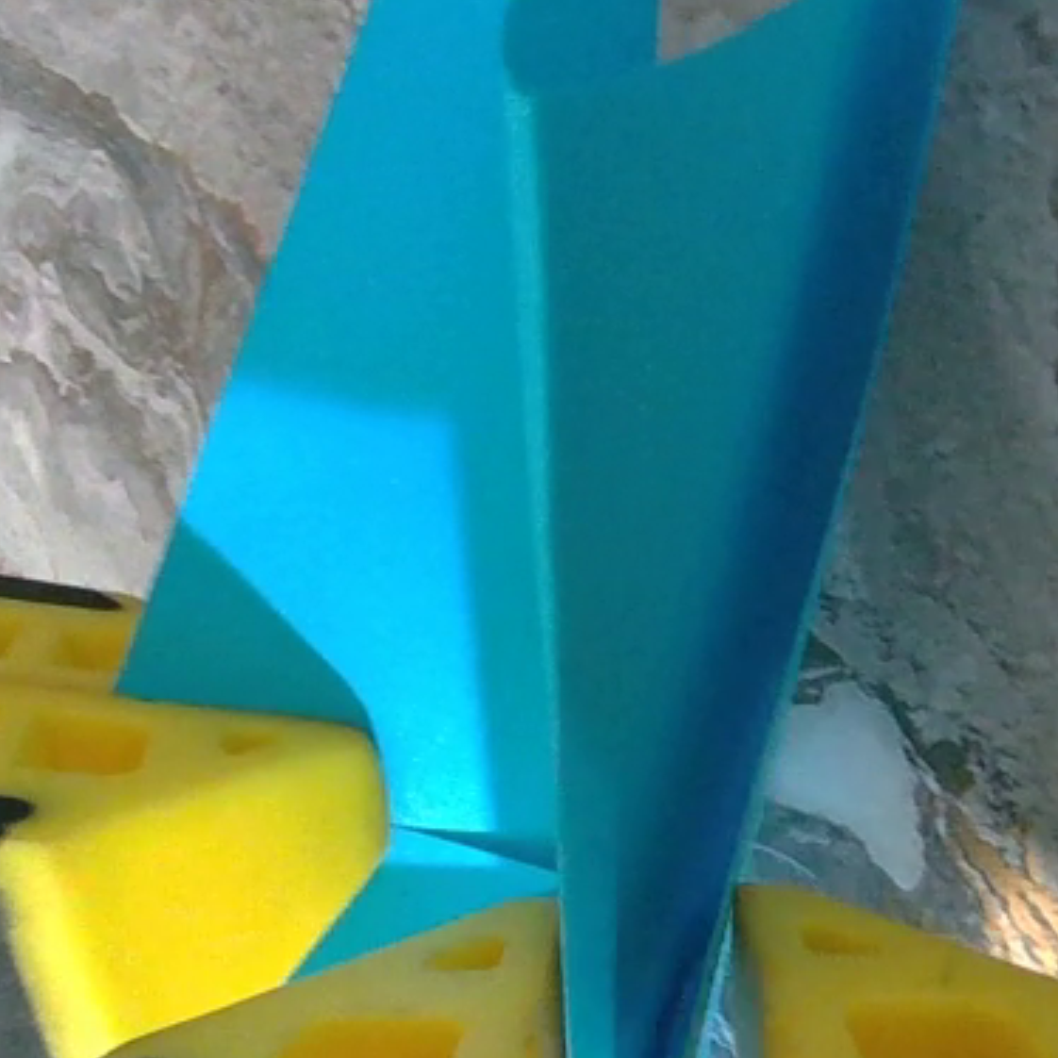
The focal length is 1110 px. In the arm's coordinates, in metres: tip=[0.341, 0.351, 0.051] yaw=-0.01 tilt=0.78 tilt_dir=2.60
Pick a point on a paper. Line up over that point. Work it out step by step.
Paper: at (434, 493)
Going straight down, the gripper lands at: (844, 837)
Gap right in the image ~ -0.024 m
Gap up in the image ~ 0.038 m
Image right, in the arm's axes = (cos(yaw), sin(yaw)) = (cos(-0.01), sin(-0.01)) = (1.000, -0.010)
Image up, in the arm's axes = (-sin(yaw), cos(yaw)) = (0.010, 1.000)
Move = gap right * image right + gap up * image up = -0.024 * (1.000, -0.010) + 0.038 * (0.010, 1.000) = (-0.024, 0.038) m
Goal = tip + move = (0.341, 0.351) + (-0.024, 0.038) = (0.317, 0.389) m
Length of the move = sqrt((-0.024)**2 + 0.038**2) = 0.045 m
Lined up already (within 0.02 m)? 0.045 >= 0.02, so no
